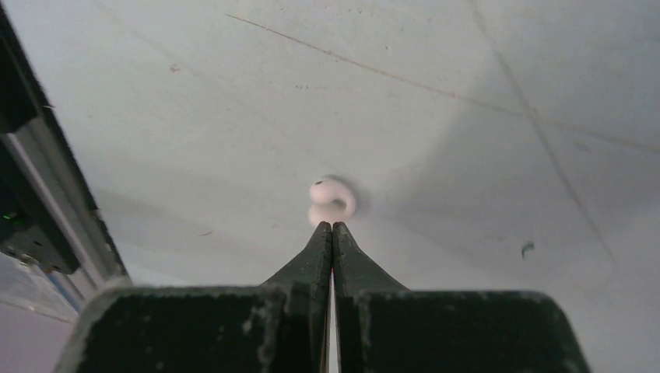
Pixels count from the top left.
Operator: What is the separation between the fingertips and the white earbud seen at <331, 194>?
Robot: 21 millimetres
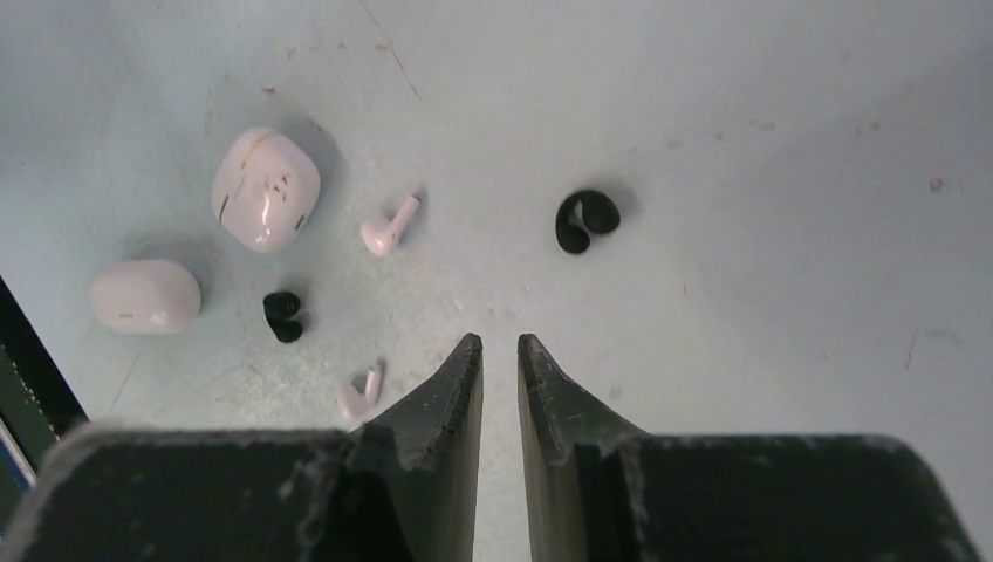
Operator: What is the separation between the fingertips and the tiny white stemmed plastic earbud seen at <381, 231>?
Robot: 97 millimetres
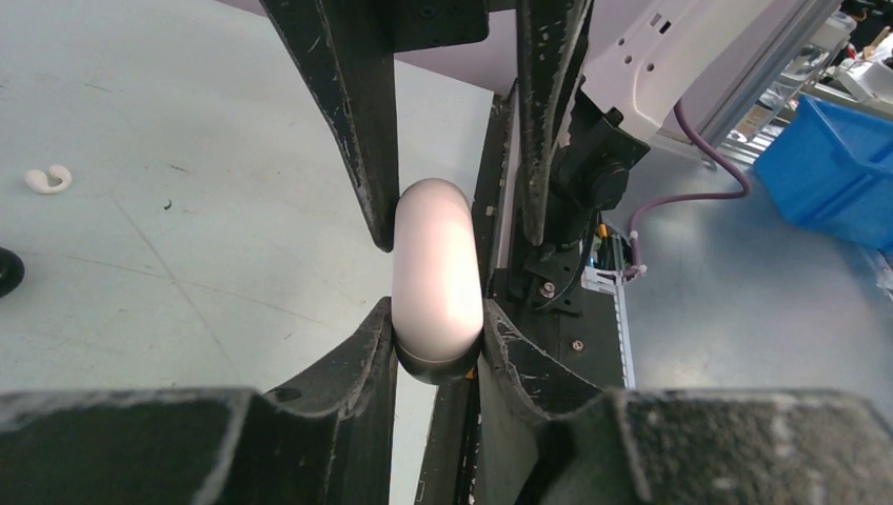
Operator: What is the separation between the fingertips and the stray white earbud seen at <35, 178>?
Robot: 380 millimetres
